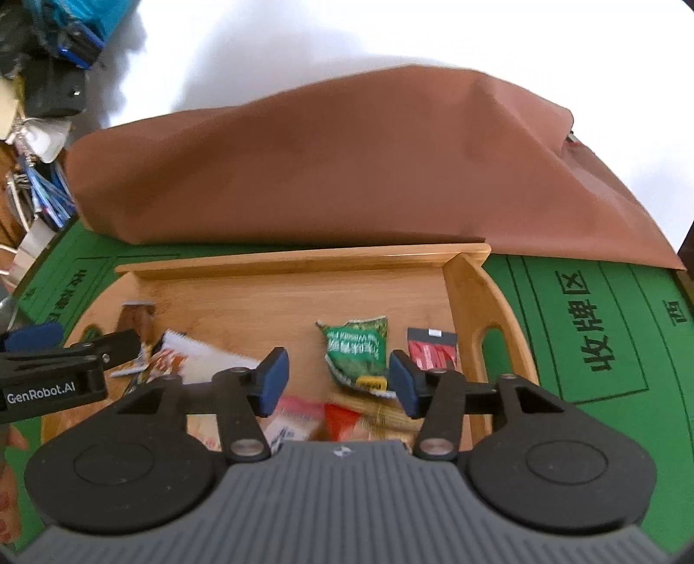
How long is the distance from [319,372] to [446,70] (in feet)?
1.26

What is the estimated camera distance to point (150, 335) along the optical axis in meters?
0.24

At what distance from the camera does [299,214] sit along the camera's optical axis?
1.008 feet

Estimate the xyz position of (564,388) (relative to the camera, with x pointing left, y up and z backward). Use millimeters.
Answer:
(-164, -83, -186)

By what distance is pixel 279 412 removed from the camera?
175 mm

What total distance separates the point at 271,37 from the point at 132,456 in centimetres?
79.7

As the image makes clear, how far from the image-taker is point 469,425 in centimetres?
17.3

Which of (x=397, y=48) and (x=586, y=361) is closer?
(x=586, y=361)

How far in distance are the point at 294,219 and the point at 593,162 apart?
0.48 meters

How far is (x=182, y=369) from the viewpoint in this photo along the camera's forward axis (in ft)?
0.61

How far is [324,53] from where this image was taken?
60.2 centimetres

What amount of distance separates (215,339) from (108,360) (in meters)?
0.11

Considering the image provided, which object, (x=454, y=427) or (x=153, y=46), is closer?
(x=454, y=427)

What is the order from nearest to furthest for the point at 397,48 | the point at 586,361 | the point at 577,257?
the point at 586,361 → the point at 577,257 → the point at 397,48

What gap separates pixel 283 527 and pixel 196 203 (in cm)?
35.8

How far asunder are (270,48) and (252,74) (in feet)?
0.27

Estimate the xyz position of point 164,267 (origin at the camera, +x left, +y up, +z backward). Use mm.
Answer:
(177, 9, -289)

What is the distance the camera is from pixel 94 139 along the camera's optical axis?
1.126 ft

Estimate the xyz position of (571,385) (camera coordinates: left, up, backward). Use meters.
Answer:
(-0.171, -0.081, -0.187)

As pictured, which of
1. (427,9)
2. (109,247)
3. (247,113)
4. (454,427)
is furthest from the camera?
(427,9)

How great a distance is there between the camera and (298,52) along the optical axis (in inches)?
23.87

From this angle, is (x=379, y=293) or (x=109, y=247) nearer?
(x=379, y=293)

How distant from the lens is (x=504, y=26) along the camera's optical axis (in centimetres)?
47.5
